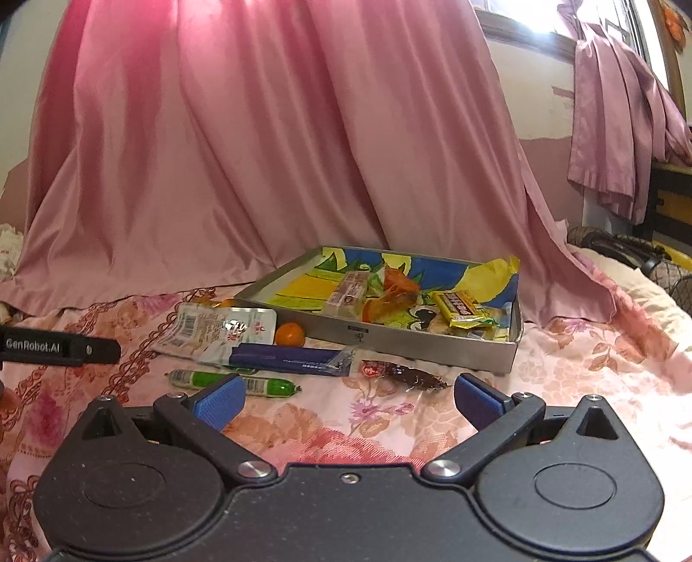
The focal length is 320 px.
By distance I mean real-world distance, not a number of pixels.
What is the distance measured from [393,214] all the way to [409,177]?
70mm

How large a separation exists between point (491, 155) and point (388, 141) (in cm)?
17.2

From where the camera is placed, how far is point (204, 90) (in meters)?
0.437

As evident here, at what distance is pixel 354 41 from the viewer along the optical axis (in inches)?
15.99

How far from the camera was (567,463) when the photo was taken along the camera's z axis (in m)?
0.050

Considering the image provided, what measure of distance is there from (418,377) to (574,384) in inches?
6.86

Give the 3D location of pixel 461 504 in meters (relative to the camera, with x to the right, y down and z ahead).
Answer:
(0.020, 0.037, 0.047)

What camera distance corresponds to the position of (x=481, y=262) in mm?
518

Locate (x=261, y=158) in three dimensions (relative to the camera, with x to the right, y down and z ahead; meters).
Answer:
(-0.158, -0.251, 0.525)

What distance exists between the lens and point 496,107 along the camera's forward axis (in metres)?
0.408

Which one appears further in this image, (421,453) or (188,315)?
(188,315)

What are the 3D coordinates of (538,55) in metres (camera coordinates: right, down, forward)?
(0.447, -0.575, 0.497)

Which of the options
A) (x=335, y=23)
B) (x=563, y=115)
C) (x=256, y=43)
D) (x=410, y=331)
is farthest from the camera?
(x=563, y=115)

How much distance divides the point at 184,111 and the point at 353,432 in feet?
2.208

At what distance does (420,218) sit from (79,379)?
568 millimetres

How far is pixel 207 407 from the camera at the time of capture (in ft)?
0.310

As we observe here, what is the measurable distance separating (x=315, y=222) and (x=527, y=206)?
37.9cm

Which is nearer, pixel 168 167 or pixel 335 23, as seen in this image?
pixel 335 23

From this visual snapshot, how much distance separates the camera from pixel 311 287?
0.518 meters

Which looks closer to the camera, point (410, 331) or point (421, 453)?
point (421, 453)

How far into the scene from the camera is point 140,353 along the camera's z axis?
1.116ft

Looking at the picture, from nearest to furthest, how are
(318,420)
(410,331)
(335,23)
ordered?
(318,420), (410,331), (335,23)

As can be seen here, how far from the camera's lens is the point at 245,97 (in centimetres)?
47.6
